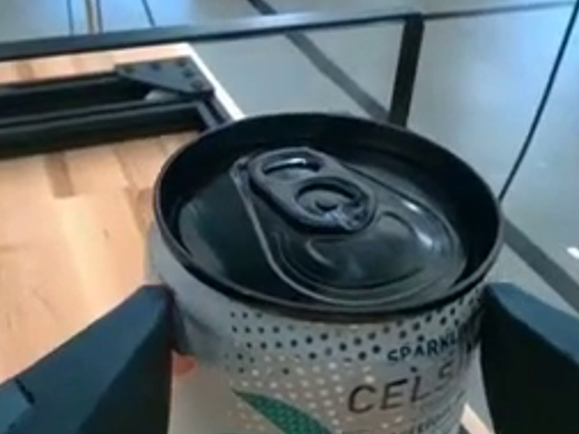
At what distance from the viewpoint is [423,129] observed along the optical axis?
2353mm

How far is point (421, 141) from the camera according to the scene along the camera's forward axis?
0.426ft

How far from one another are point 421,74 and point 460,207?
2.649 meters

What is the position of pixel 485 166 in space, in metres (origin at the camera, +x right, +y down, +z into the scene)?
(0.572, -0.150, 2.190)

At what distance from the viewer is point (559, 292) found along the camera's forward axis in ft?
5.725

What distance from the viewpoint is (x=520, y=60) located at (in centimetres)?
285.0

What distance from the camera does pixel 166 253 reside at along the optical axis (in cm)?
10.6

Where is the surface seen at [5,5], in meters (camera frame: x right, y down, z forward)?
(-1.161, -0.865, 2.955)

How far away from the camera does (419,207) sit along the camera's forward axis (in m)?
0.122

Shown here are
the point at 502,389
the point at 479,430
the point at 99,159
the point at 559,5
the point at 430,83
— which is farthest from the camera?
the point at 559,5

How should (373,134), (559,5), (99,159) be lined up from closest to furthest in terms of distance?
1. (373,134)
2. (99,159)
3. (559,5)

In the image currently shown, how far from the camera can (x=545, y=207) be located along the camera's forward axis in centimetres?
203.0

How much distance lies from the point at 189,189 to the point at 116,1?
3116mm

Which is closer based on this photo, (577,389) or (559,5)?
(577,389)

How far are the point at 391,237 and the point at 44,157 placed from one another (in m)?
0.418

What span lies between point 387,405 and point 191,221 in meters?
0.040

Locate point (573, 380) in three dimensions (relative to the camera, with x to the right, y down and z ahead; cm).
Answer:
(3.0, 1.7, 8.2)

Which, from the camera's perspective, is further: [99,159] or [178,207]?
[99,159]

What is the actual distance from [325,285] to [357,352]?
0.035 ft

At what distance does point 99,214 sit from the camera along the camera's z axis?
0.443 m

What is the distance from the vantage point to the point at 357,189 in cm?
12.1

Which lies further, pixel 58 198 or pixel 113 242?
pixel 58 198
